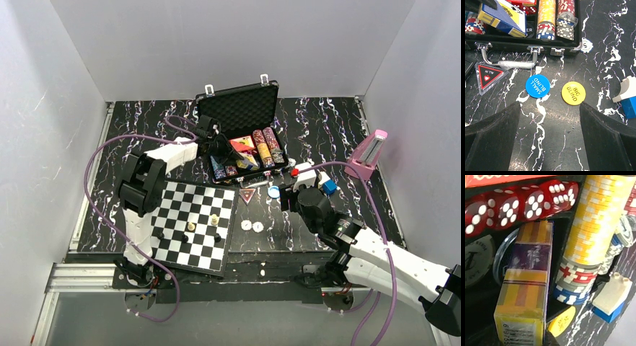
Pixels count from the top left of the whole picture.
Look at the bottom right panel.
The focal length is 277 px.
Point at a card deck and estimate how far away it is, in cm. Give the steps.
Location: (525, 306)
Endpoints: (495, 309), (545, 313)
Apparent size = √((545 − 495)² + (313 − 309)²) = 50 px
True size ≈ 2.1 cm
Distance from the camera = focal length × true size ÷ apparent size = 277 × 2.1 ÷ 50 = 11.6 cm
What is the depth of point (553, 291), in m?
0.237
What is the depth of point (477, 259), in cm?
17.1
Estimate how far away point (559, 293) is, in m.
0.234
